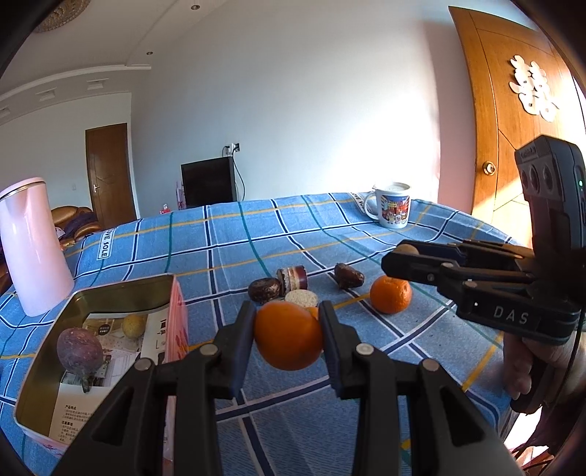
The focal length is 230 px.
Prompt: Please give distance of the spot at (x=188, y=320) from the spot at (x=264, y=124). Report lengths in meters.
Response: Approximately 1.590 meters.

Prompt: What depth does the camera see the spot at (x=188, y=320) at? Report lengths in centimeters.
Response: 22.1 centimeters from the camera.

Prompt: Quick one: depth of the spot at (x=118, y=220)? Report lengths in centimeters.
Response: The camera is 334.4 centimeters from the spot at (x=118, y=220).

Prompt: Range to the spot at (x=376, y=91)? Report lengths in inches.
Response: The spot at (x=376, y=91) sits about 36.9 inches away.

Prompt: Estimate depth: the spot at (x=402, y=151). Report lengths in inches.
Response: I'd estimate 39.4 inches.

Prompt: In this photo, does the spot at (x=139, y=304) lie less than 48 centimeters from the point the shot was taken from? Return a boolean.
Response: True

